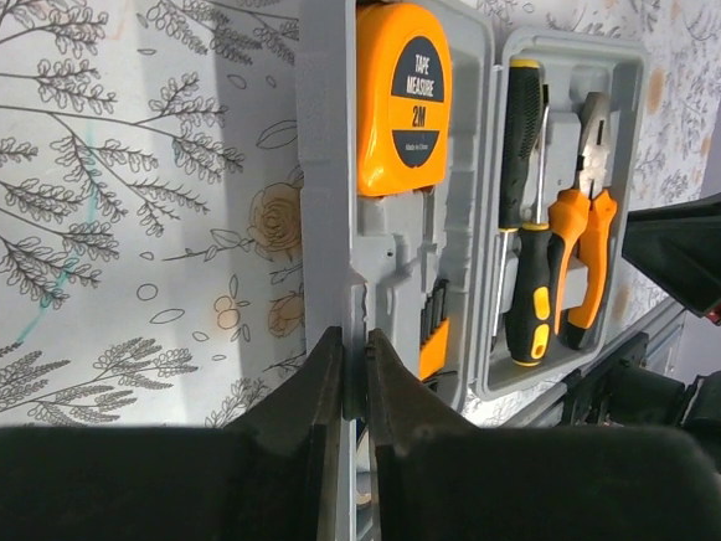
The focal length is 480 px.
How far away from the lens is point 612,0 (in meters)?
0.328

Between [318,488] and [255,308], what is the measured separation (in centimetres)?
14.0

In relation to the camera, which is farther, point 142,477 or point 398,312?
point 398,312

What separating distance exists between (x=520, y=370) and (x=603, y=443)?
11.36 inches

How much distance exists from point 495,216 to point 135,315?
0.554 feet

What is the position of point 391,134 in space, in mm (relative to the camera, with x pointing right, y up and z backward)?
(9, 41, -145)

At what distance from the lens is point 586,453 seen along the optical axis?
1.29 inches

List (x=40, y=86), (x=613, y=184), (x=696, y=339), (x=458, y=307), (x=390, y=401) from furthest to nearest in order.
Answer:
(x=696, y=339) > (x=613, y=184) > (x=458, y=307) > (x=40, y=86) > (x=390, y=401)

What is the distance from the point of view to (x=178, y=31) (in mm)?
143

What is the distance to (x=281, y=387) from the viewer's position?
3.73 inches

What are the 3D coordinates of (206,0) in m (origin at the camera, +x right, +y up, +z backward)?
(-0.047, 0.082, -0.147)

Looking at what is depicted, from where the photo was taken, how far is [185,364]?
6.64 inches

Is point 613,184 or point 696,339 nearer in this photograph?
point 613,184

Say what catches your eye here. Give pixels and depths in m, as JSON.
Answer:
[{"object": "orange tape measure", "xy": [402, 96], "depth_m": 0.146}]

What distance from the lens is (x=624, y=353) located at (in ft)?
1.670

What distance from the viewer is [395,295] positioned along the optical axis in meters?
0.187

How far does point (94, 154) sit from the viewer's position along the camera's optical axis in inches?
5.33

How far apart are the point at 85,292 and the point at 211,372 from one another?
54mm
